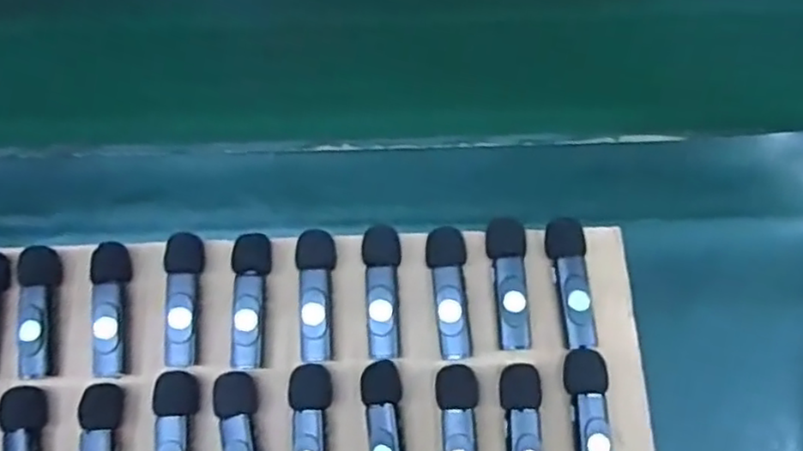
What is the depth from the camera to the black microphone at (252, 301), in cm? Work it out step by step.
Edges: (251, 233), (250, 368)
Physical size across the view ≈ 6.6 cm
Apparent size = √((251 - 250)² + (368 - 233)²) = 135 px
Focal length ≈ 660 px
Distance from the camera = focal length × physical size / apparent size = 660 × 6.6 / 135 = 32.3 cm
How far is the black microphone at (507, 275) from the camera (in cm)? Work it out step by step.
Edges: (504, 217), (511, 349)
Physical size across the view ≈ 6.5 cm
Apparent size = √((511 - 504)² + (349 - 217)²) = 132 px
Distance from the camera = focal length × physical size / apparent size = 660 × 6.5 / 132 = 32.5 cm
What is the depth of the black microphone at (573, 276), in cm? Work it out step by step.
Edges: (562, 217), (577, 348)
Physical size across the view ≈ 6.5 cm
Apparent size = √((577 - 562)² + (348 - 217)²) = 132 px
Distance from the camera = focal length × physical size / apparent size = 660 × 6.5 / 132 = 32.5 cm
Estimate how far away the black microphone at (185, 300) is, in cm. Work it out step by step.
Edges: (183, 232), (183, 366)
Physical size across the view ≈ 6.5 cm
Apparent size = 366 - 232 = 134 px
Distance from the camera = focal length × physical size / apparent size = 660 × 6.5 / 134 = 32.0 cm
